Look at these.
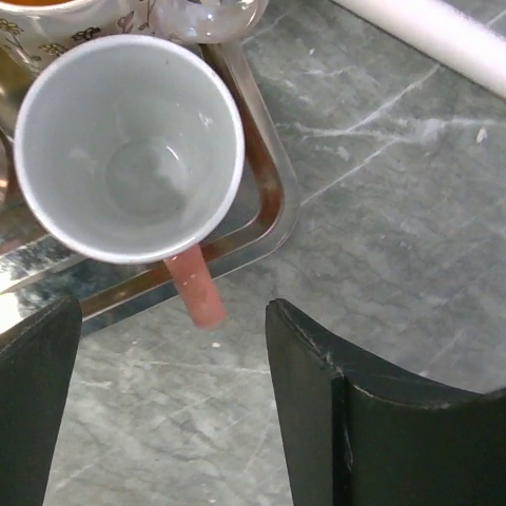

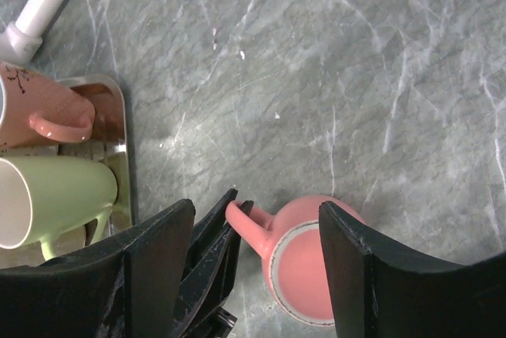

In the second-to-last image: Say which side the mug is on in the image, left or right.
Left

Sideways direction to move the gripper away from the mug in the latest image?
Right

